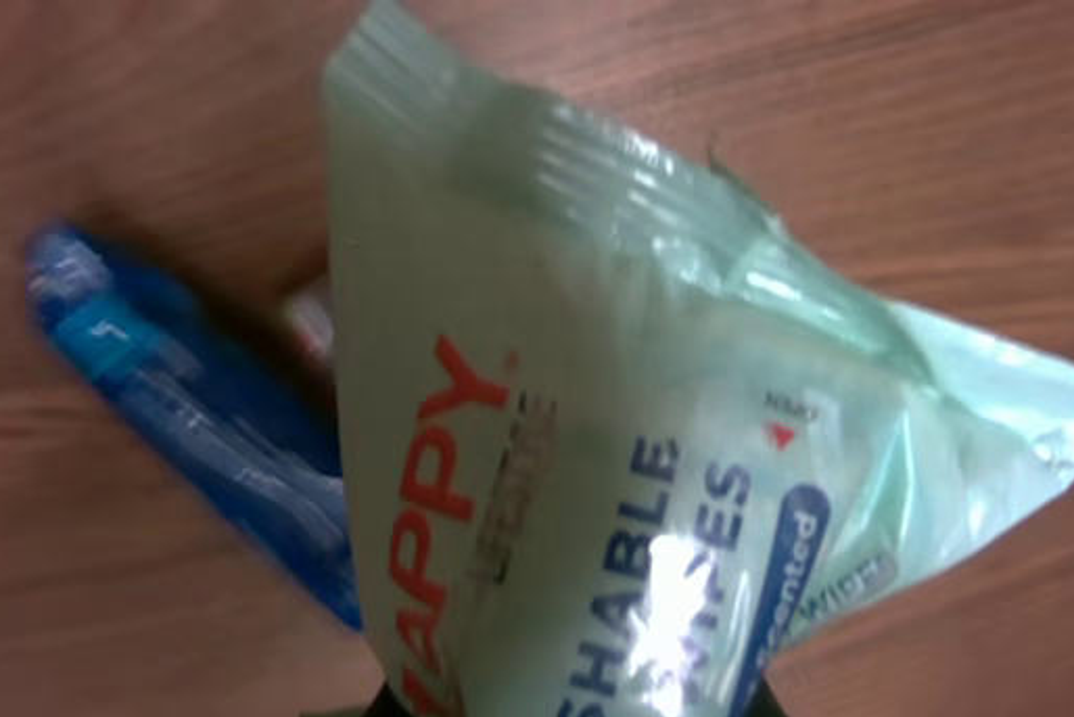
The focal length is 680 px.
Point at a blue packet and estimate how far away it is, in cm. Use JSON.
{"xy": [232, 429], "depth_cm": 21.6}
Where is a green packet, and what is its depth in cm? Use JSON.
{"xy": [669, 477], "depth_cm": 6.1}
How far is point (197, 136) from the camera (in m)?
0.226
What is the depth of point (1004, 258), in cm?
29.4
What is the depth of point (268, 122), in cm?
22.9
